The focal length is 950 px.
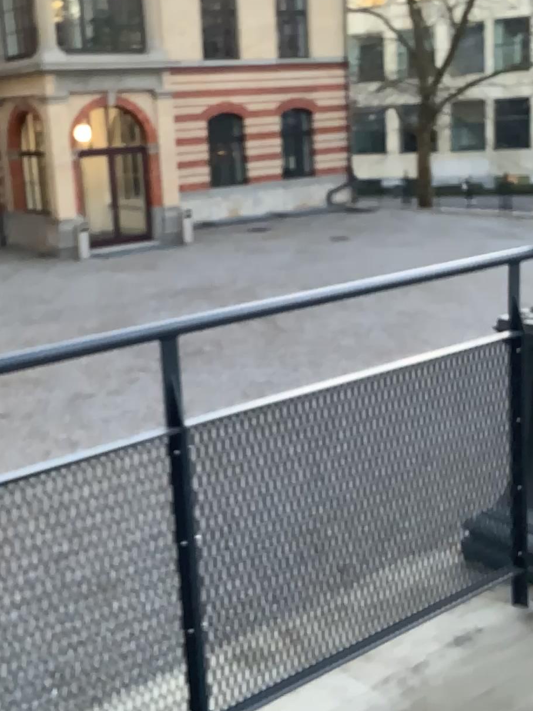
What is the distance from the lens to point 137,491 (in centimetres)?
188

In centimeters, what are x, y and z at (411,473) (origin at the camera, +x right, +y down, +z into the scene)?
(36, 29, 238)

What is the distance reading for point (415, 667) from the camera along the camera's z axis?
2461mm

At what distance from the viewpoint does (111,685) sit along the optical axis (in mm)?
1917

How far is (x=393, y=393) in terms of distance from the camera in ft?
7.53

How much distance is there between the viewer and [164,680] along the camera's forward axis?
2.00 m

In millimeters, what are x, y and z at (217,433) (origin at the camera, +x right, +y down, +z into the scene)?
(-102, 160, 1974)

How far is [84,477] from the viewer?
1.79 m

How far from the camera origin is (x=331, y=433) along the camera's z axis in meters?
2.19

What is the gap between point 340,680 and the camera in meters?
2.40

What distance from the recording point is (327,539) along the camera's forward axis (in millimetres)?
2231
